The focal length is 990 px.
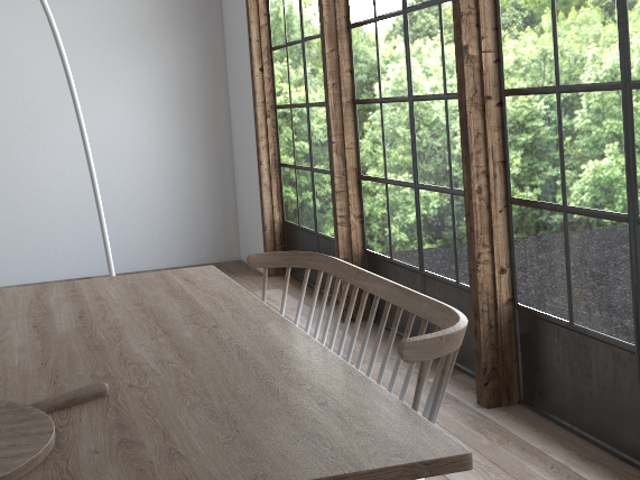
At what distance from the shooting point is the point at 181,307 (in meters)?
2.78

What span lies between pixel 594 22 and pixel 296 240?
4.08 m

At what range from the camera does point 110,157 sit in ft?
26.2

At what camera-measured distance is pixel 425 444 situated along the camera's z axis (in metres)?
1.60

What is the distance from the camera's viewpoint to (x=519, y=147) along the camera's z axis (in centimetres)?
393

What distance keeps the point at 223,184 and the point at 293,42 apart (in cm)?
191

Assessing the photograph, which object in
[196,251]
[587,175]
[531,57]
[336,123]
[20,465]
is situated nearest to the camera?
[20,465]

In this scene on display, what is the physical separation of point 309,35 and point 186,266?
2.66 meters

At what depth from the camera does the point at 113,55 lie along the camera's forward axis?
25.9 ft

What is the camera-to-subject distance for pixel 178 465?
156cm

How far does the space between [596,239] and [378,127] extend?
6.78 feet

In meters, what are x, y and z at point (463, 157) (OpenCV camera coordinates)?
(0.58, -0.34, 4.07)

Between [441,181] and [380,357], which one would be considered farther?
[380,357]

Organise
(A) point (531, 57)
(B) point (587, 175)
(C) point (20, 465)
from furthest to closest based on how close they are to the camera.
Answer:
1. (A) point (531, 57)
2. (B) point (587, 175)
3. (C) point (20, 465)

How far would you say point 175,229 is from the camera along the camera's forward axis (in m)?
8.22

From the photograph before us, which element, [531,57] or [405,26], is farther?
[405,26]

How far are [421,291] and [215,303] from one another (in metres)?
2.38

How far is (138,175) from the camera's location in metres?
8.07

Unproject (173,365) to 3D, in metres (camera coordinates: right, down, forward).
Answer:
(-0.32, 0.27, 2.17)

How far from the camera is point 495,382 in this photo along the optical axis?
417 cm

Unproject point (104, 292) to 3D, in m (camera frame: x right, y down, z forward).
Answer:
(-0.67, 0.16, 3.09)

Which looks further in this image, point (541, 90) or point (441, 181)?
point (441, 181)

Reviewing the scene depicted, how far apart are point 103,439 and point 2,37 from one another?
21.6ft
